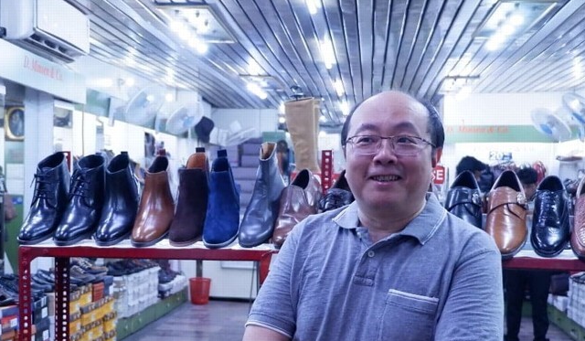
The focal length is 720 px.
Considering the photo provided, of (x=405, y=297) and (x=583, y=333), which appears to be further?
(x=583, y=333)

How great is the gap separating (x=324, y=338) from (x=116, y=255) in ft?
3.61

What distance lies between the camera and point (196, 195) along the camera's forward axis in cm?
256

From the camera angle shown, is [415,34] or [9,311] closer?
[9,311]

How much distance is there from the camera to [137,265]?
784cm

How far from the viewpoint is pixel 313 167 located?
384 centimetres

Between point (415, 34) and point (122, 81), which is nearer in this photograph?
point (415, 34)

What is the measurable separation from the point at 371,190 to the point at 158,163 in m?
1.34

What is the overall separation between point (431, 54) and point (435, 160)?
7725 mm

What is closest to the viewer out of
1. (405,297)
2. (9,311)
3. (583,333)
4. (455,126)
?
(405,297)

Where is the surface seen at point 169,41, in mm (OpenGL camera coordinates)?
(-1378, 1430, -8047)

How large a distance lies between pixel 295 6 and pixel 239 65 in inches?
137

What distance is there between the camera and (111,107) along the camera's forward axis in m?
9.08

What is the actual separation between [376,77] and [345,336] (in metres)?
10.2

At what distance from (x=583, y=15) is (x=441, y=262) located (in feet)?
19.4

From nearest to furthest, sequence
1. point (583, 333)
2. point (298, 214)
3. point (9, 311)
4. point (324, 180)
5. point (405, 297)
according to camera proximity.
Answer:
point (405, 297)
point (298, 214)
point (324, 180)
point (9, 311)
point (583, 333)

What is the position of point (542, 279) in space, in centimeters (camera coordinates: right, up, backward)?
(232, -103, -692)

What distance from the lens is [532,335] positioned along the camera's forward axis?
8.16 m

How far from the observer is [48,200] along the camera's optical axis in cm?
253

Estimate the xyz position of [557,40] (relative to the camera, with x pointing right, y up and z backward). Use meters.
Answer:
(2.74, 1.34, -7.93)

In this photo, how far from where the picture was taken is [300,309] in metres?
1.57

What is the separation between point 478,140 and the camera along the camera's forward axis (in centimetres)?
1169

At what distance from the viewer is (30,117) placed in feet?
20.6
